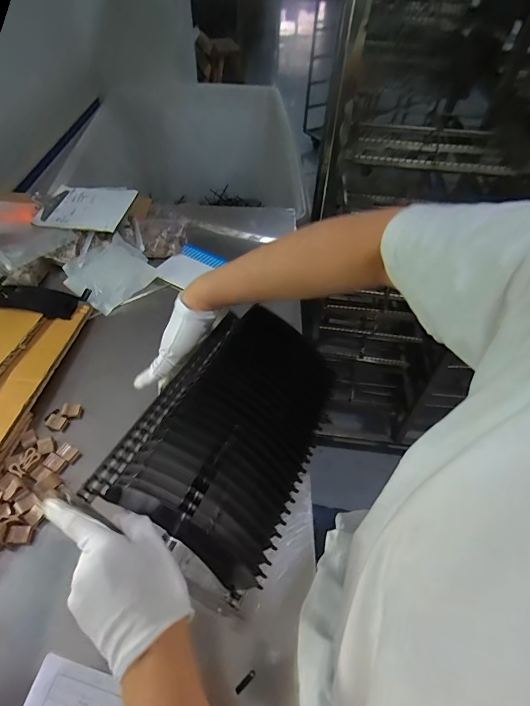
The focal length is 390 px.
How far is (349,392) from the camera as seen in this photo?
129.8 centimetres

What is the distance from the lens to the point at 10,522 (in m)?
0.498

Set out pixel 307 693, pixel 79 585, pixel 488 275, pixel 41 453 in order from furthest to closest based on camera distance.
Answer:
pixel 41 453, pixel 307 693, pixel 79 585, pixel 488 275

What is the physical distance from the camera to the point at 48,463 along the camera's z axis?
560 mm

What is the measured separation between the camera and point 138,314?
0.813 meters

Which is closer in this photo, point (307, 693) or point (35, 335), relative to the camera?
point (307, 693)

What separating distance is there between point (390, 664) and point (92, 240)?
35.62 inches

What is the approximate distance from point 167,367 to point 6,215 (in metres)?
0.798

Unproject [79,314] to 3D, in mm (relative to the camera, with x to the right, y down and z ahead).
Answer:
(-354, -73, 737)

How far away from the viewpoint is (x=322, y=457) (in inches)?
58.13

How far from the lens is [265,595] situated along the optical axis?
56.4 cm

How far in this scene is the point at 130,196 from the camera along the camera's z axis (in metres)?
0.921

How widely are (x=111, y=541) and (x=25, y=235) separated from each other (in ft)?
2.562

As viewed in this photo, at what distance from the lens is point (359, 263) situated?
1.342 feet

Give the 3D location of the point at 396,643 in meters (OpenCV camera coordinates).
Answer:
(0.077, 0.170, 0.226)

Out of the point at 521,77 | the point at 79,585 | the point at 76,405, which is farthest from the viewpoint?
the point at 521,77

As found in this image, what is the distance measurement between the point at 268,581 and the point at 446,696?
439mm

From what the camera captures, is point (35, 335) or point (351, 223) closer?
point (351, 223)

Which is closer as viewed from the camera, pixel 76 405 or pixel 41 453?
pixel 41 453

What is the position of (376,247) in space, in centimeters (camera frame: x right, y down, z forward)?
(11.5, -10.8, 39.6)

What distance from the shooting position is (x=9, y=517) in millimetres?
501

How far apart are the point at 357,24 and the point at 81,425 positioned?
2.576ft

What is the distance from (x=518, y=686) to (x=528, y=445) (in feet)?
0.365
